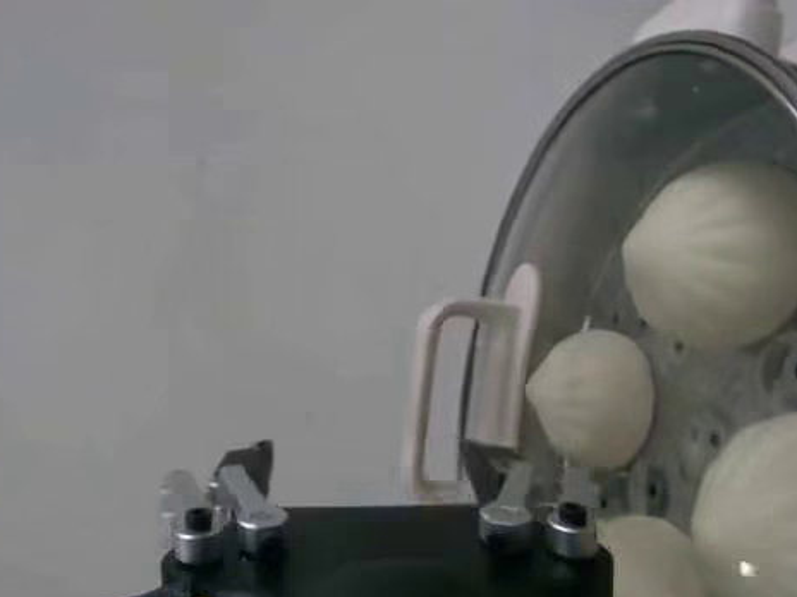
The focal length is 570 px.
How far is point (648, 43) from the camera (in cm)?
20.5
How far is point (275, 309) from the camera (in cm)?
55.0
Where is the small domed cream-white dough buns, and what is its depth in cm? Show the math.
Pixel: (720, 254)
Edge pixels: (709, 349), (728, 163)
Size in the image = sqrt((728 - 709)^2 + (349 - 163)^2) = 187 px
Physical size ≈ 7.3 cm
Distance = focal length * physical size / size in the image = 570 * 7.3 / 187 = 22.3 cm
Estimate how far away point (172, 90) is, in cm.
53.6
